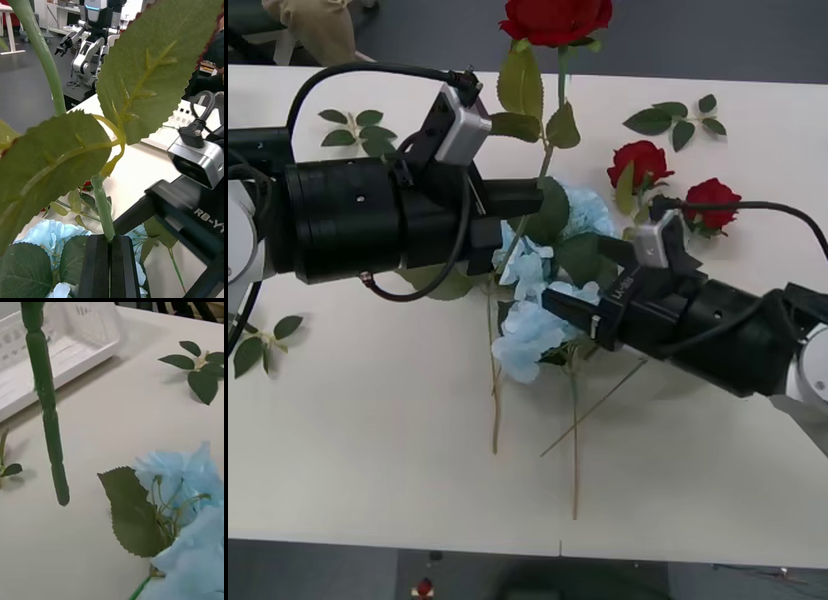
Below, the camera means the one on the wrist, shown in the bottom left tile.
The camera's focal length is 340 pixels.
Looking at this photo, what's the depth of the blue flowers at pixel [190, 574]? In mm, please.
211 millimetres
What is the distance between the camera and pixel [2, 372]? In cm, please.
80.2 centimetres
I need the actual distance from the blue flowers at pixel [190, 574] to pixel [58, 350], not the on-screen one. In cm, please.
68.5 centimetres
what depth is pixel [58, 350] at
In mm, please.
793 millimetres
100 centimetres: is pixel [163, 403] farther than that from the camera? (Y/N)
N
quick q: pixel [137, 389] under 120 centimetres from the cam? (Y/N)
Y
